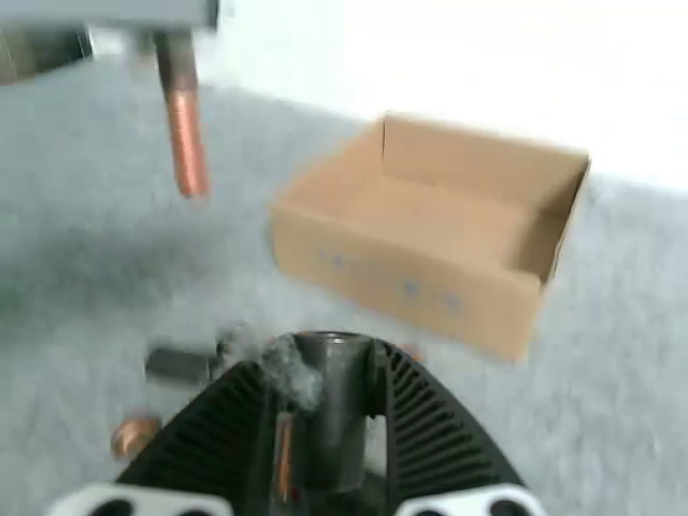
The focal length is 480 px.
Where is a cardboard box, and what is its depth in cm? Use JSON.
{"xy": [433, 223], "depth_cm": 33.5}
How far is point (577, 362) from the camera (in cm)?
24.4
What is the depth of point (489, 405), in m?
0.23
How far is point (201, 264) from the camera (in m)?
0.30
